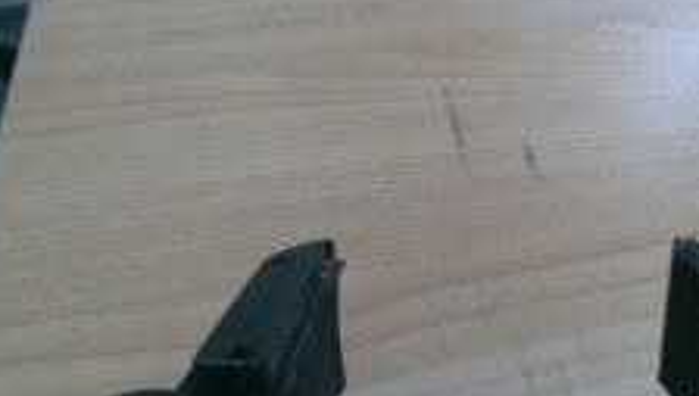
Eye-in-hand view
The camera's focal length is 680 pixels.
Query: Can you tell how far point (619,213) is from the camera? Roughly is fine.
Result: 19 cm
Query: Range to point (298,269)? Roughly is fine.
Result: 9 cm
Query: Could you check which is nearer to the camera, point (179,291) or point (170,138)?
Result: Point (179,291)
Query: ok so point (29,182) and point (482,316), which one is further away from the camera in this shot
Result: Point (29,182)
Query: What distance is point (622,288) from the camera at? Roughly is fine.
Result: 18 cm
